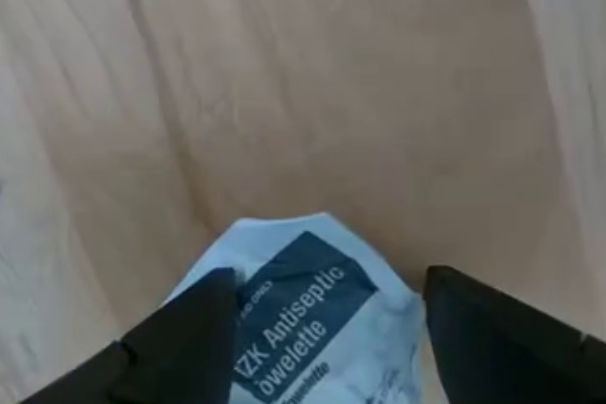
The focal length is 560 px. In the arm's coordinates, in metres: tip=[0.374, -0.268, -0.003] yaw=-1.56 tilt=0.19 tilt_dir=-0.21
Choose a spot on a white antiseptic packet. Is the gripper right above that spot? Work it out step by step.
White antiseptic packet: pixel (313, 347)
Going straight down, the gripper lands at: (325, 285)
Offset right in the picture ≈ -0.003 m
Offset up in the picture ≈ -0.009 m
Picture right, in the arm's axes = (cos(yaw), sin(yaw)) = (cos(-1.56), sin(-1.56)) = (0.011, -1.000)
Picture up, in the arm's axes = (-sin(yaw), cos(yaw)) = (1.000, 0.011)
Move = offset right × picture right + offset up × picture up = -0.003 × (0.011, -1.000) + (-0.009) × (1.000, 0.011) = (-0.009, 0.003) m
New position = tip + move = (0.374, -0.268) + (-0.009, 0.003) = (0.365, -0.265) m
Length of the move = √((-0.009)² + 0.003²) = 0.009 m
Lined up (within 0.02 m)? 0.009 < 0.02, so yes
